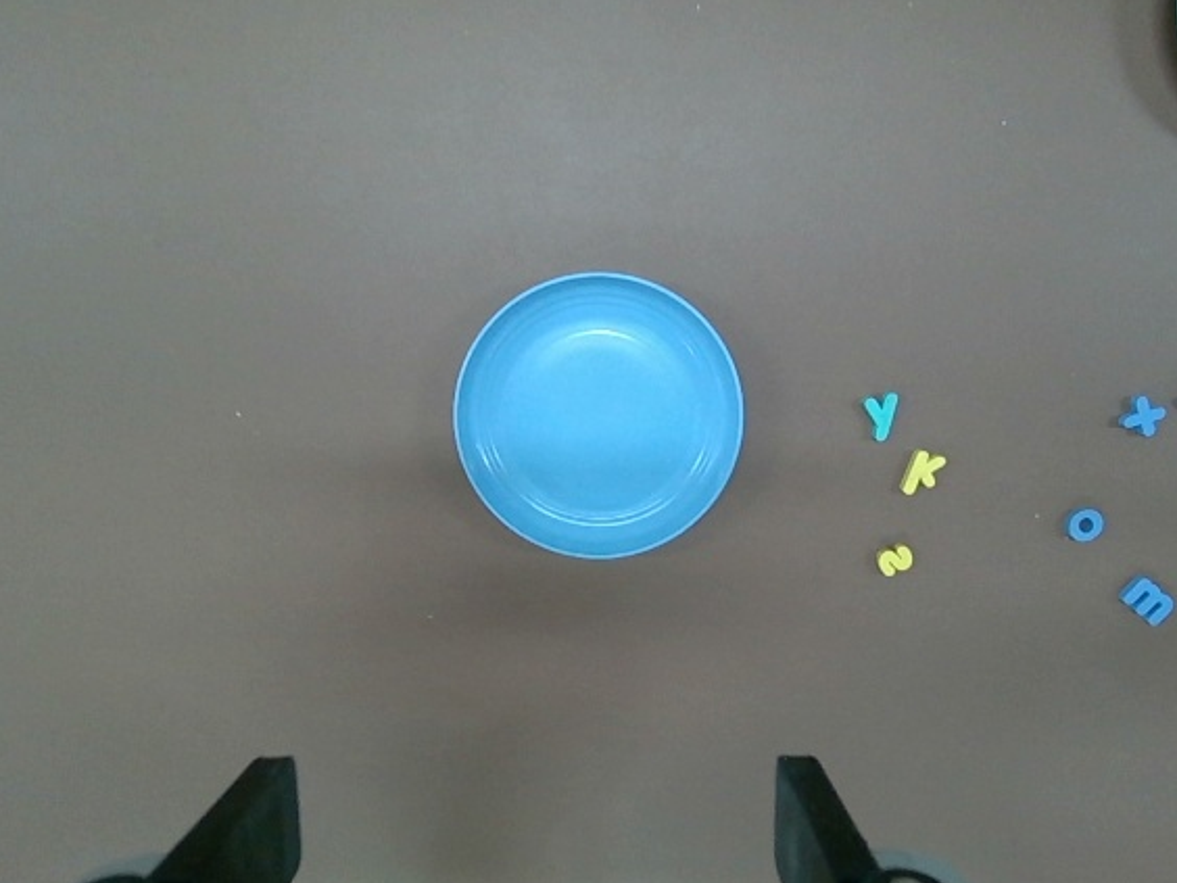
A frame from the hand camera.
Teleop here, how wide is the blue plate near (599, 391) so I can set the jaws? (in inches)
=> Roughly 7.7 inches.
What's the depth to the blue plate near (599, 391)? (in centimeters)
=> Estimated at 56.5 centimeters.
